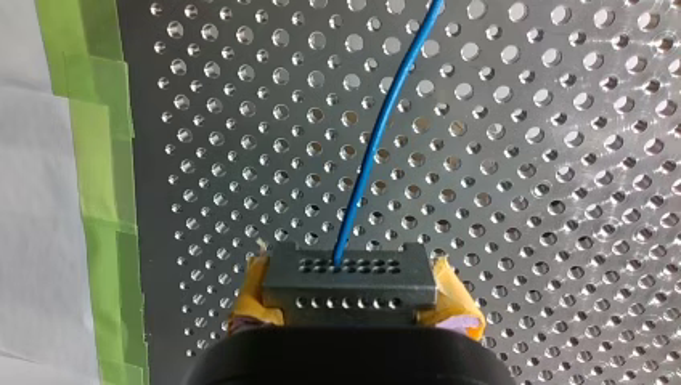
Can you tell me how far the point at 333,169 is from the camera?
0.290m

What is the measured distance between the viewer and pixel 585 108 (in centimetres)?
25.2

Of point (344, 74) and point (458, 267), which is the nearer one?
point (344, 74)

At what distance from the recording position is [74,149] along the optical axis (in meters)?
0.311

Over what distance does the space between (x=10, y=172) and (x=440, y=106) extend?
0.291 metres

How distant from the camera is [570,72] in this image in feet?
0.805

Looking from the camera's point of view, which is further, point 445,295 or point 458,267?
point 458,267

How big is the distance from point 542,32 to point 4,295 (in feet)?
1.402

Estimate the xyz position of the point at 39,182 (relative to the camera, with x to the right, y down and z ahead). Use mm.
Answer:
(-206, -16, 330)

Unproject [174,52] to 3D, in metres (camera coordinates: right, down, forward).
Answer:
(-0.095, -0.087, 0.274)

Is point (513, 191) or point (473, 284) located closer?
point (513, 191)

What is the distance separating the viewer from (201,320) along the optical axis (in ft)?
1.166

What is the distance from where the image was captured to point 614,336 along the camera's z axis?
30.3 centimetres

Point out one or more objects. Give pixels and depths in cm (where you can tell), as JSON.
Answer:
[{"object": "blue cable", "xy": [378, 137]}, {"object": "dark grey connector", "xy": [349, 276], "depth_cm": 11.6}]

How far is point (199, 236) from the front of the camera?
32.2cm

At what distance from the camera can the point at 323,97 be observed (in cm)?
27.1

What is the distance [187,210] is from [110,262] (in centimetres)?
7.8

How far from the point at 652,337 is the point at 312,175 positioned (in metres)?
0.232
